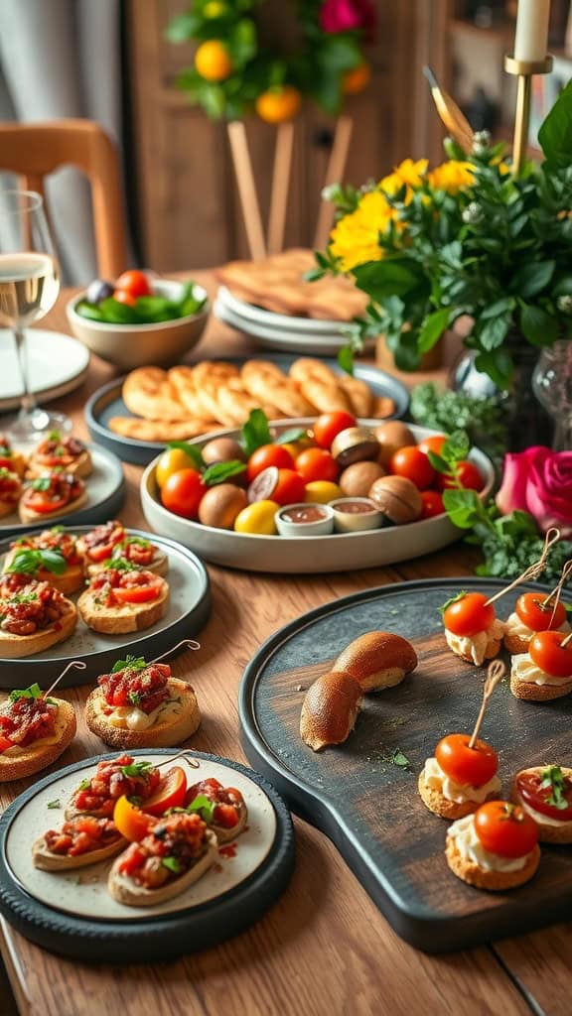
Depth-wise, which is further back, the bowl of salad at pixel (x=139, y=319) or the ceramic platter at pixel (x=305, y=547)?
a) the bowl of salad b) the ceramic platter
a)
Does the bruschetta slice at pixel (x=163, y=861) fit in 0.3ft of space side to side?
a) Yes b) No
a)
